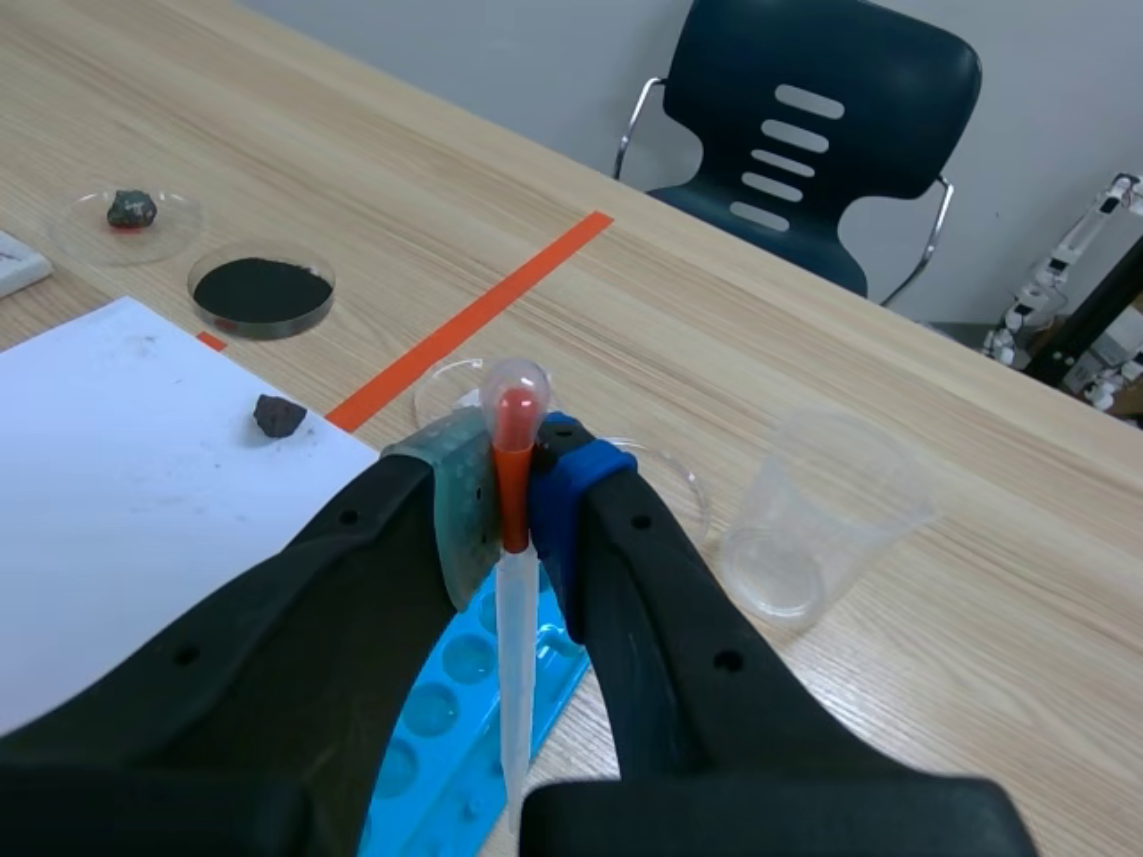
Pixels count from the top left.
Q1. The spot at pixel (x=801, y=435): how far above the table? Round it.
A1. Around 9 cm

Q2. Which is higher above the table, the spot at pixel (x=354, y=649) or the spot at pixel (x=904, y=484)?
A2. The spot at pixel (x=354, y=649)

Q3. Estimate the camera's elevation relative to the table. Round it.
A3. Around 32 cm

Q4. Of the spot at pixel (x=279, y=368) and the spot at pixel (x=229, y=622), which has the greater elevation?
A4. The spot at pixel (x=229, y=622)

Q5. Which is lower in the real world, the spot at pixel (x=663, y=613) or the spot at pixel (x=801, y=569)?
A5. The spot at pixel (x=801, y=569)

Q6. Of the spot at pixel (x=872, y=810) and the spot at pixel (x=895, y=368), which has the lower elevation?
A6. The spot at pixel (x=895, y=368)

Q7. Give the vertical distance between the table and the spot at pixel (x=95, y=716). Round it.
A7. Around 26 cm

